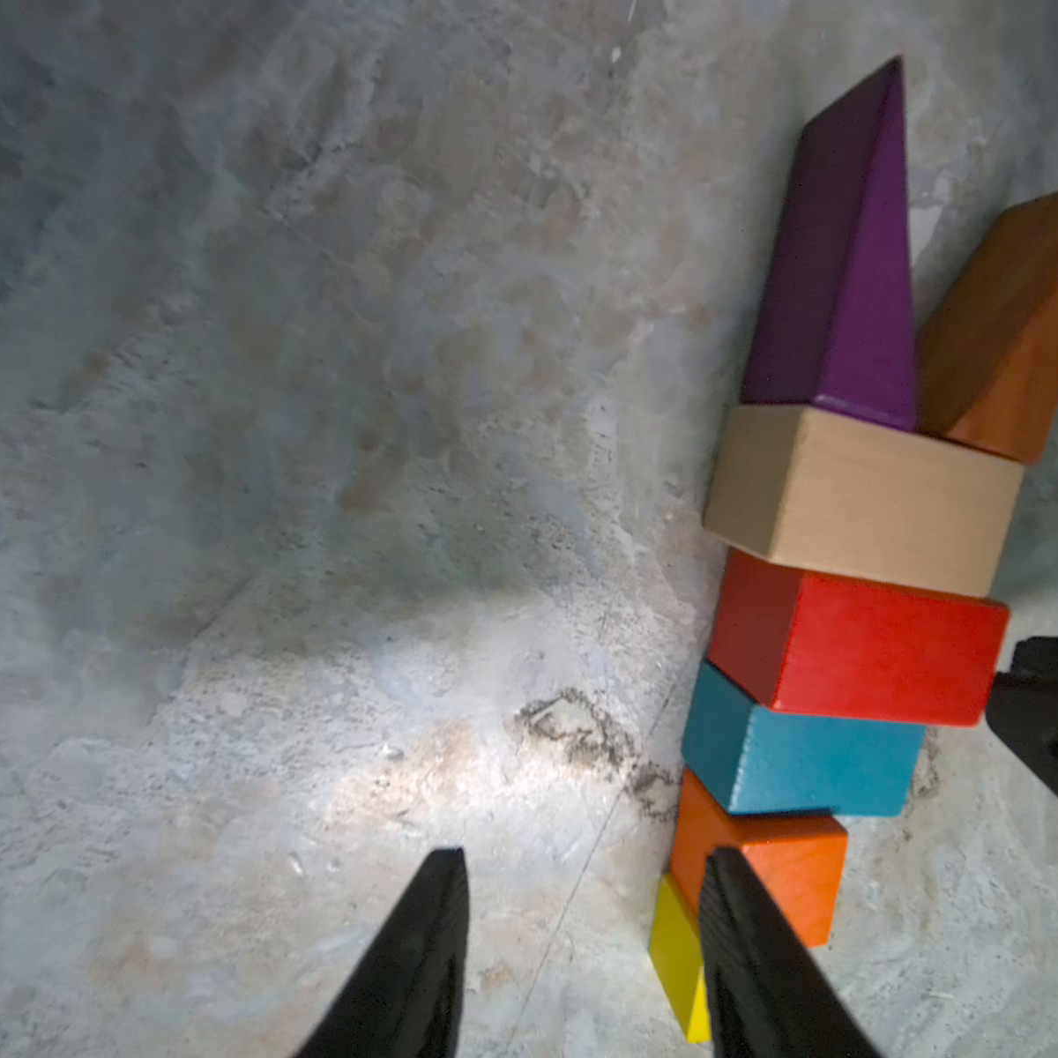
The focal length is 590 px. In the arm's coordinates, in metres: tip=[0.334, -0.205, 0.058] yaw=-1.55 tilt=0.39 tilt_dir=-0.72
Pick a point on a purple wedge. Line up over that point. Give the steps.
Purple wedge: at (844, 276)
Where the gripper would land: (525, 727)
Error right in the image: about 0.057 m
Error up in the image: about 0.092 m
Image right, in the arm's axes = (cos(yaw), sin(yaw)) = (cos(-1.55), sin(-1.55)) = (0.021, -1.000)
Image up, in the arm's axes = (-sin(yaw), cos(yaw)) = (1.000, 0.021)
Move = error right * image right + error up * image up = 0.057 * (0.021, -1.000) + 0.092 * (1.000, 0.021) = (0.093, -0.055) m
Goal = tip + move = (0.334, -0.205) + (0.093, -0.055) = (0.427, -0.260) m
Length of the move = sqrt(0.093^2 + (-0.055)^2) = 0.108 m
Lined up already (within 0.02 m)? 0.108 >= 0.02, so no
